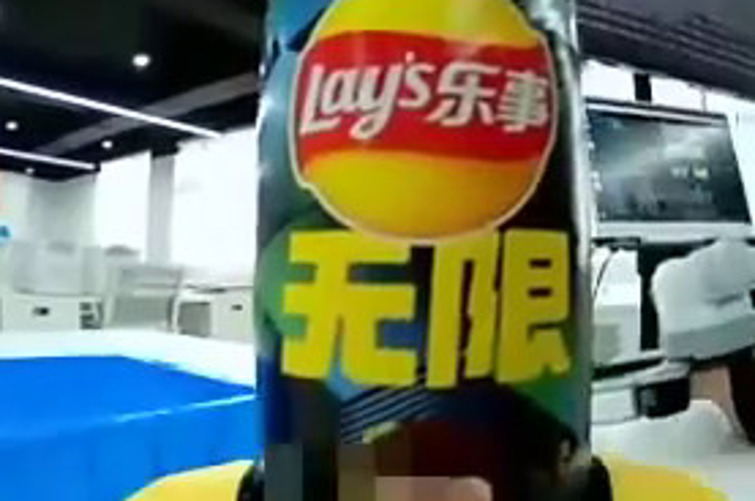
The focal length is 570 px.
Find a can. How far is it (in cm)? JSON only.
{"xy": [421, 265], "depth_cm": 7.4}
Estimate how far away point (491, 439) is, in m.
0.072
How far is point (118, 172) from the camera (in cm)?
596.0
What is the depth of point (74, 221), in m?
5.919
